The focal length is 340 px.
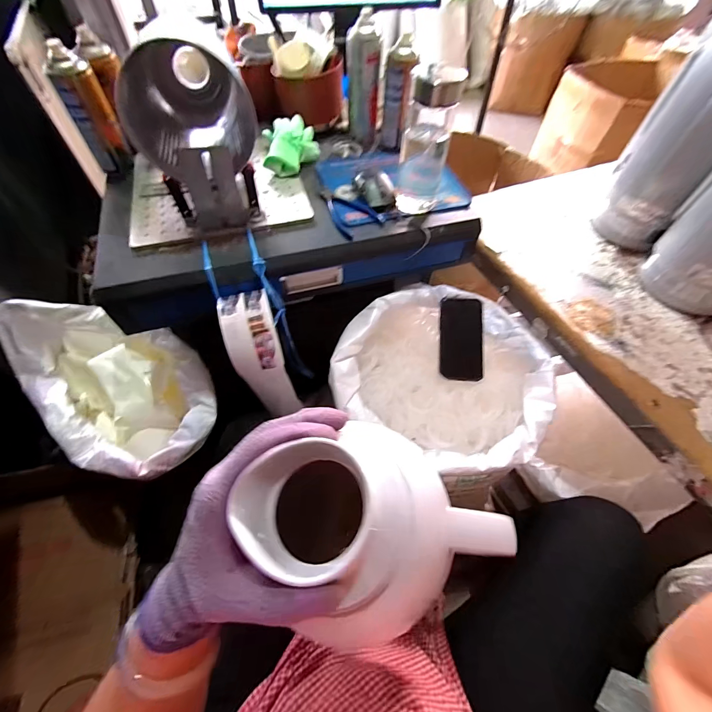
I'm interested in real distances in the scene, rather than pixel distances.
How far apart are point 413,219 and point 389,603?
1.842 ft

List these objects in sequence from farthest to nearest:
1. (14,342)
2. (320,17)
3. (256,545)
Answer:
1. (320,17)
2. (14,342)
3. (256,545)

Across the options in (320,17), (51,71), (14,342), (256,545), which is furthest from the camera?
(320,17)

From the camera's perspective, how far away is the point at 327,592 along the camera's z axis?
0.17 m

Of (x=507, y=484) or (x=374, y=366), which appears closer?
(x=374, y=366)

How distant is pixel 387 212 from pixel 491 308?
0.901 feet

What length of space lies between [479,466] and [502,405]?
0.505 ft

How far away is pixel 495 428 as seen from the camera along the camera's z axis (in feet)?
1.89

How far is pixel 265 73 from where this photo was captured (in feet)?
2.45

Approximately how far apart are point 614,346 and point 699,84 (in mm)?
410

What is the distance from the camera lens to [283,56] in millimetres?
625

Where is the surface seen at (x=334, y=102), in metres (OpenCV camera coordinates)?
(-0.047, -0.551, 0.731)

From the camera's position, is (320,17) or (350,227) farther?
(320,17)

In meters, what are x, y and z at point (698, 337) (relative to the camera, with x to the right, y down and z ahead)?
(0.570, -0.030, 0.561)

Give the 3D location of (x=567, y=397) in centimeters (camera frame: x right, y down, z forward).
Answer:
(55.7, 10.9, 88.7)

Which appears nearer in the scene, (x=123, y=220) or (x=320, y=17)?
(x=123, y=220)

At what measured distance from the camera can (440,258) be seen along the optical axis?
64.0 centimetres

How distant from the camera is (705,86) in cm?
49.9

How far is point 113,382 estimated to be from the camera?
0.66 metres

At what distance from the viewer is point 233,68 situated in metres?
0.42

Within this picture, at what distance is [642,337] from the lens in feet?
1.83

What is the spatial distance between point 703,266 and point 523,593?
581mm

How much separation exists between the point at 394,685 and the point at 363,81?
940 millimetres
